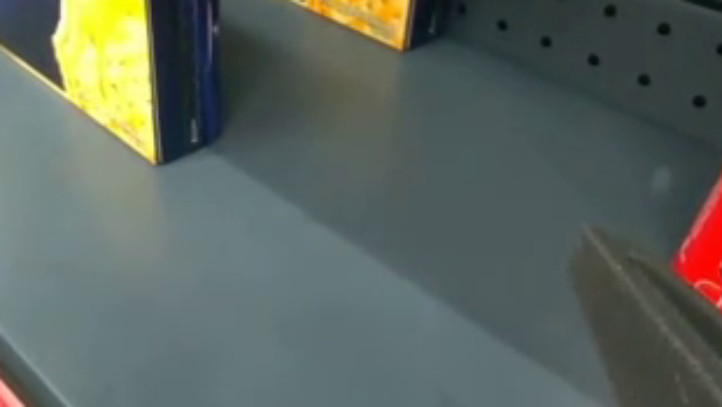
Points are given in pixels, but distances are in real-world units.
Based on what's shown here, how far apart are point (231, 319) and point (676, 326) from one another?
0.198 metres

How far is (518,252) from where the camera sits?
326 mm

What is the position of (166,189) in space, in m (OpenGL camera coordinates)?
(-0.085, 0.006, -0.330)

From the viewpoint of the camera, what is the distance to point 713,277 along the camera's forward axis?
0.294 metres

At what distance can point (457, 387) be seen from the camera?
26.9 centimetres

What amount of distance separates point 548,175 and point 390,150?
72 millimetres

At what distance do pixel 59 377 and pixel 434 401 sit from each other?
12.9 centimetres

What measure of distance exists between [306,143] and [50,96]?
13.4 centimetres

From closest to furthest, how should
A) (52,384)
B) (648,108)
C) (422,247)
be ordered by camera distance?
(52,384) → (422,247) → (648,108)

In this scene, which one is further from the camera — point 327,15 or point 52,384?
point 327,15

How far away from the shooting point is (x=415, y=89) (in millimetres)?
412

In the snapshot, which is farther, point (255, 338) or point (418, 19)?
point (418, 19)

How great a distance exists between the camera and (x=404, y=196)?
13.54 inches

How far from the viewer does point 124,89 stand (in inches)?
13.01

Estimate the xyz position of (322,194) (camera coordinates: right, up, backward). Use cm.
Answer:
(-1.7, 0.4, -33.9)

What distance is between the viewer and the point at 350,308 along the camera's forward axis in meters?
0.291

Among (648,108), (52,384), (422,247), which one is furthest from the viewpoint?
(648,108)

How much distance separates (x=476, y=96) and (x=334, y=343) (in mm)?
185

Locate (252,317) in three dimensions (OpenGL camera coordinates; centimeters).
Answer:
(-4.0, -4.3, -28.1)

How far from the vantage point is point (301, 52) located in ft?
1.412

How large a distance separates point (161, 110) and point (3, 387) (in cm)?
13.6

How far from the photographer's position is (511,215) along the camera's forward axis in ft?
1.127

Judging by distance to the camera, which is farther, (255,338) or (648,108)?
(648,108)
